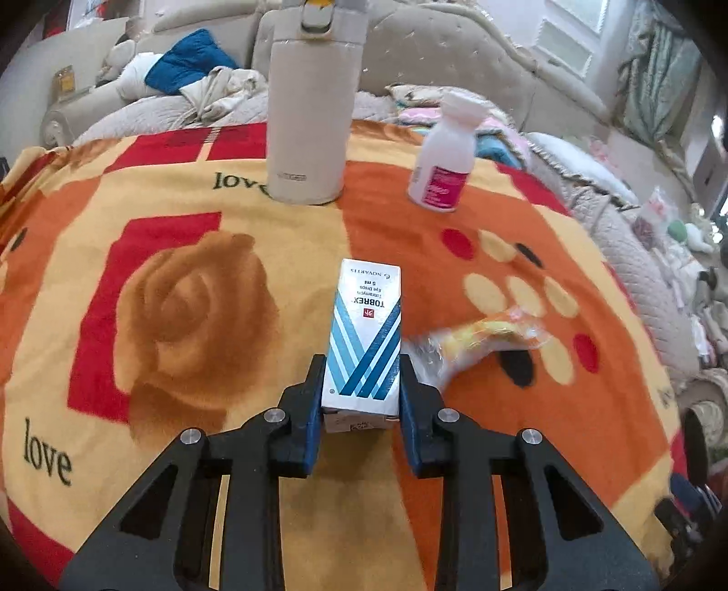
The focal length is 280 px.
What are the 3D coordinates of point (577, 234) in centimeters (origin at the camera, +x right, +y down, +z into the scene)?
(29.7, -8.6, 29.1)

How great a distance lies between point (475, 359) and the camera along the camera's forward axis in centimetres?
13.7

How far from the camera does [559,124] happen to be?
3.748ft

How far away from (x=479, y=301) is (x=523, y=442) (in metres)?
0.12

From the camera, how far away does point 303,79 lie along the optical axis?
0.440 ft

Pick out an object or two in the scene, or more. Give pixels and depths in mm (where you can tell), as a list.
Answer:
- beige thermos [312, 100]: 148 mm
- pink label [444, 188]: 219 mm
- crumpled clear wrapper [482, 339]

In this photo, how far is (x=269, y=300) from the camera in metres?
0.15

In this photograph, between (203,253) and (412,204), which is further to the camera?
(412,204)

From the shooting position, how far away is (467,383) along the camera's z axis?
135mm

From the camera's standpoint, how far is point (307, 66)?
0.415 ft

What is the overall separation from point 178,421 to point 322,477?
69 millimetres

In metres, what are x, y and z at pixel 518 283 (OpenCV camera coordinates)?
(0.124, -0.011, 0.193)

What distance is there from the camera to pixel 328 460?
0.10 metres

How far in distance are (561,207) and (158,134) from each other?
0.62 metres

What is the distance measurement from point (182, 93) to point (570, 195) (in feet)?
5.72

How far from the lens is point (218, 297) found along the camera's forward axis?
0.464 ft

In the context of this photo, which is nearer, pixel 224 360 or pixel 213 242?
pixel 224 360

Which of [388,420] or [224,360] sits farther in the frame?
[224,360]
